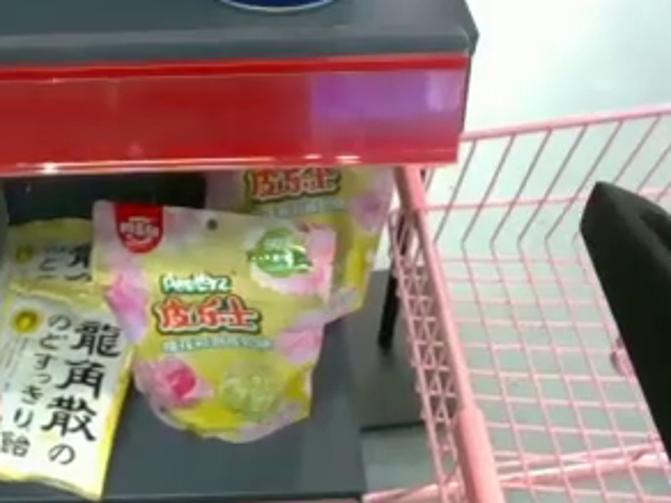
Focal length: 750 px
- Would the yellow bag at x=214, y=279 mostly fit inside a crop of the image's right half?
- no
- If only the right half of the picture were blacked out, would the yellow bag at x=214, y=279 be mostly blacked out too?
- no
